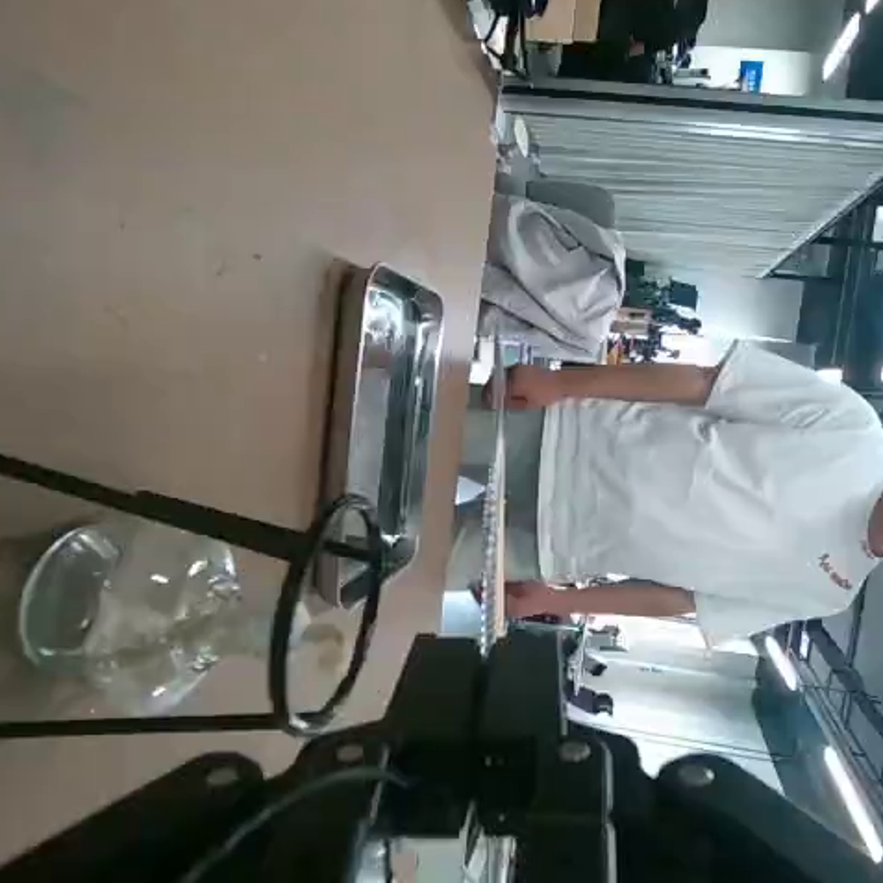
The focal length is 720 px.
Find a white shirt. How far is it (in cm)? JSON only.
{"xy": [737, 502], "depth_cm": 121.7}
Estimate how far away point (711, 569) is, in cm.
125.3
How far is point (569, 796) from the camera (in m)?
0.09
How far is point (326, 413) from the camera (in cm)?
50.9
